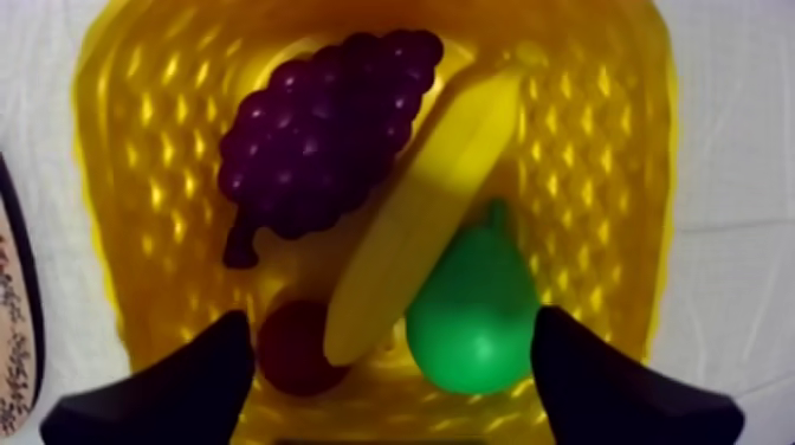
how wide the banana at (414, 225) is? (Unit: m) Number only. 0.032
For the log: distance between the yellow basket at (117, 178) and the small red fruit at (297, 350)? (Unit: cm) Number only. 11.6
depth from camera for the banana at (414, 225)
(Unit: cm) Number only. 18.7
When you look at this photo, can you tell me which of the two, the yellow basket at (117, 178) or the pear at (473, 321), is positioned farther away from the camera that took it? pear
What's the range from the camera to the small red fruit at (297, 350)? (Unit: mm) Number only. 199
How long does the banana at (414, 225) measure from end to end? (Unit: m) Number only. 0.147
